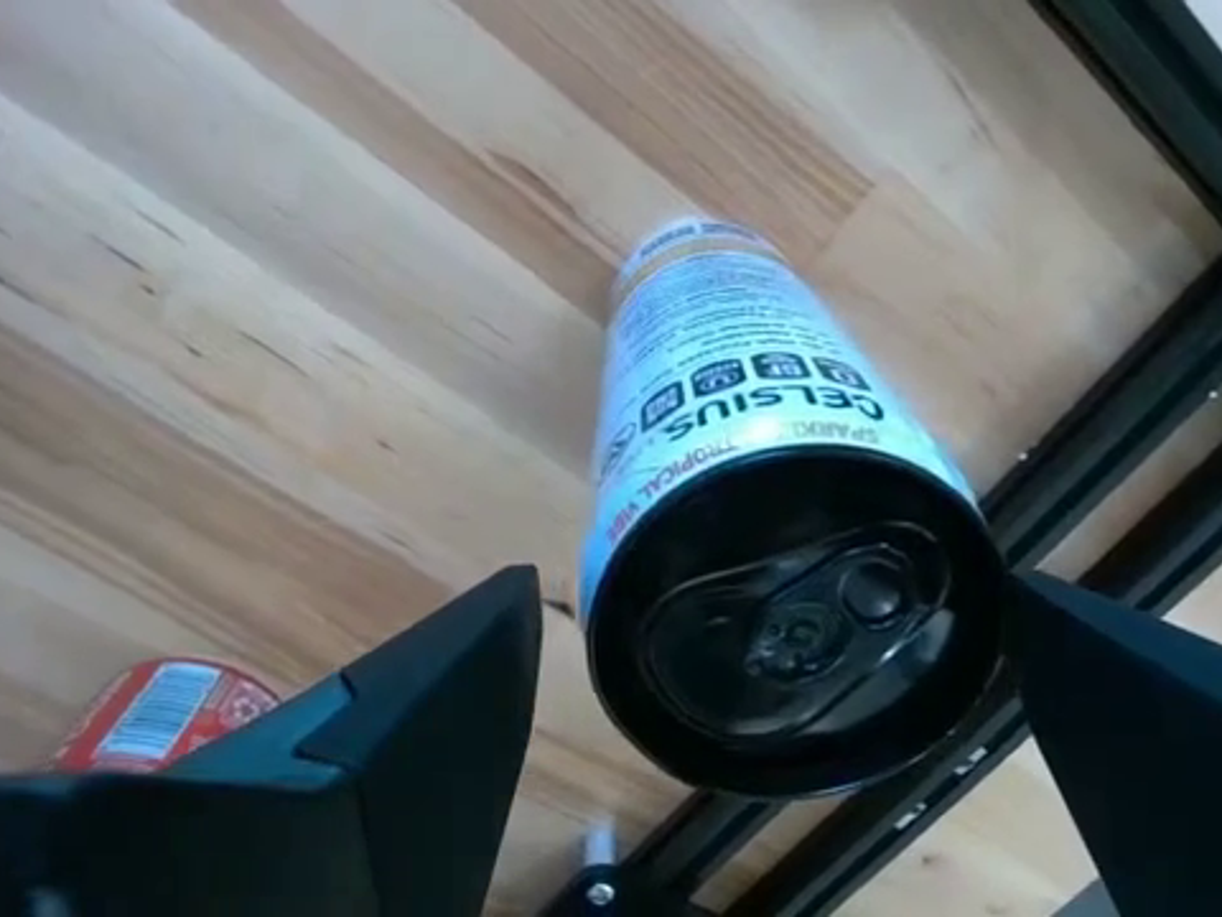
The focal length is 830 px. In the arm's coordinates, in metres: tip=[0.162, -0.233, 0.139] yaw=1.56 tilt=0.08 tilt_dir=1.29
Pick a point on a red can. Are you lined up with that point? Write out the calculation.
Red can: pixel (179, 701)
Going straight down, the gripper lands at: (791, 601)
Error right in the picture: about -0.163 m
Error up in the picture: about -0.105 m
Picture right, in the arm's axes = (cos(yaw), sin(yaw)) = (cos(1.56), sin(1.56)) = (0.011, 1.000)
Picture up, in the arm's axes = (-sin(yaw), cos(yaw)) = (-1.000, 0.011)
Move = error right * picture right + error up * picture up = -0.163 * (0.011, 1.000) + (-0.105) * (-1.000, 0.011) = (0.103, -0.164) m
New position = tip + move = (0.162, -0.233) + (0.103, -0.164) = (0.265, -0.397) m
Length of the move = sqrt(0.103^2 + (-0.164)^2) = 0.194 m
Lined up (within 0.02 m)? 0.194 >= 0.02, so no
